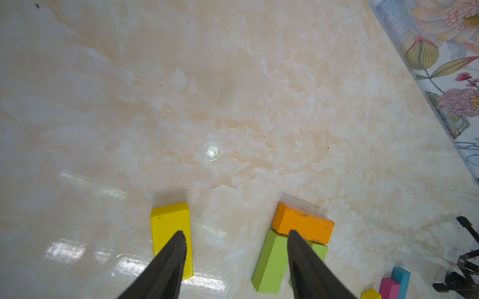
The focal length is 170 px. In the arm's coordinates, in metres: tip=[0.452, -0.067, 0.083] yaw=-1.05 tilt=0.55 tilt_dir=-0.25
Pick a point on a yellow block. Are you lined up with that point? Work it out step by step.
Yellow block: pixel (170, 217)
Where the gripper would land: (207, 195)
Gap right in the picture ~ -0.034 m
Gap up in the picture ~ -0.007 m
Picture right, in the arm's axes = (cos(yaw), sin(yaw)) = (cos(-1.05), sin(-1.05)) = (0.498, -0.867)
Picture up, in the arm's axes = (-sin(yaw), cos(yaw)) = (0.867, 0.498)
Move = gap right * picture right + gap up * picture up = -0.034 * (0.498, -0.867) + (-0.007) * (0.867, 0.498) = (-0.023, 0.026) m
Goal = tip + move = (0.452, -0.067) + (-0.023, 0.026) = (0.429, -0.041) m
Length of the move = sqrt((-0.023)**2 + 0.026**2) = 0.035 m
Lined up (within 0.02 m)? 0.035 >= 0.02, so no
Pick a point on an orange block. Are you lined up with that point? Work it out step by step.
Orange block: pixel (311, 224)
Where the gripper would land: (207, 195)
Gap right in the picture ~ 0.123 m
Gap up in the picture ~ -0.047 m
Picture right, in the arm's axes = (cos(yaw), sin(yaw)) = (cos(-1.05), sin(-1.05)) = (0.498, -0.867)
Picture up, in the arm's axes = (-sin(yaw), cos(yaw)) = (0.867, 0.498)
Move = gap right * picture right + gap up * picture up = 0.123 * (0.498, -0.867) + (-0.047) * (0.867, 0.498) = (0.021, -0.130) m
Goal = tip + move = (0.452, -0.067) + (0.021, -0.130) = (0.473, -0.197) m
Length of the move = sqrt(0.021**2 + (-0.130)**2) = 0.132 m
Lined up (within 0.02 m)? 0.132 >= 0.02, so no
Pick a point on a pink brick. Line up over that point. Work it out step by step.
Pink brick: pixel (390, 288)
Where the gripper would land: (207, 195)
Gap right in the picture ~ 0.313 m
Gap up in the picture ~ -0.197 m
Picture right, in the arm's axes = (cos(yaw), sin(yaw)) = (cos(-1.05), sin(-1.05)) = (0.498, -0.867)
Picture up, in the arm's axes = (-sin(yaw), cos(yaw)) = (0.867, 0.498)
Move = gap right * picture right + gap up * picture up = 0.313 * (0.498, -0.867) + (-0.197) * (0.867, 0.498) = (-0.015, -0.369) m
Goal = tip + move = (0.452, -0.067) + (-0.015, -0.369) = (0.437, -0.436) m
Length of the move = sqrt((-0.015)**2 + (-0.369)**2) = 0.369 m
Already lined up (within 0.02 m)? 0.369 >= 0.02, so no
